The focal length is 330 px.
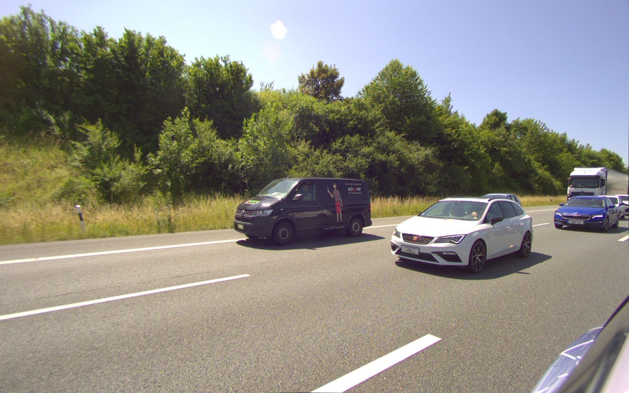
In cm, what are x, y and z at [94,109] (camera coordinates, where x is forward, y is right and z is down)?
(2059, -1366, -508)

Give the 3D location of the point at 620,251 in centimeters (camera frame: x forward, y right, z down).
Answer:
(865, 825, 150)

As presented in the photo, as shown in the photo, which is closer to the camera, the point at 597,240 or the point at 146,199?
the point at 597,240

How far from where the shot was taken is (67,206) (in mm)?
12872

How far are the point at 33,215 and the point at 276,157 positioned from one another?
1088 cm

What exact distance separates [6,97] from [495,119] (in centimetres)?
6041

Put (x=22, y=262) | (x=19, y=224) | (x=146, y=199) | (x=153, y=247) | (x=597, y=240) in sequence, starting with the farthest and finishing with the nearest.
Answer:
(x=146, y=199) → (x=597, y=240) → (x=19, y=224) → (x=153, y=247) → (x=22, y=262)

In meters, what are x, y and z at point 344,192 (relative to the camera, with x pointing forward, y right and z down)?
(10.61, 1.12, -0.01)

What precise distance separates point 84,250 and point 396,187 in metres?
23.4

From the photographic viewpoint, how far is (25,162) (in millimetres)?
14719

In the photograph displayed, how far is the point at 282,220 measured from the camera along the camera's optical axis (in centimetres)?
912

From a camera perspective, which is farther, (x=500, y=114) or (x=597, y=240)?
(x=500, y=114)

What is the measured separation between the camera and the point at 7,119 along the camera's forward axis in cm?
1676

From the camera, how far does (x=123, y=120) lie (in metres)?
20.0

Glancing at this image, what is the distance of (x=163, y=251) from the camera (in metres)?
8.06

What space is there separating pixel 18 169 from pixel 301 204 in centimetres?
1382

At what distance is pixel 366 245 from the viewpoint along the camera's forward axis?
30.1 ft

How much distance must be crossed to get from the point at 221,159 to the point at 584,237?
675 inches

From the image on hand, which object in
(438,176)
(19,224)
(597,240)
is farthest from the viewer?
(438,176)

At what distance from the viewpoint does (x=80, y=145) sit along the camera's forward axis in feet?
54.0

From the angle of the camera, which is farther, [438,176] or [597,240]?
[438,176]

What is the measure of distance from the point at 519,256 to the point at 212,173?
53.6 ft

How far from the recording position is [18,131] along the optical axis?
54.7ft
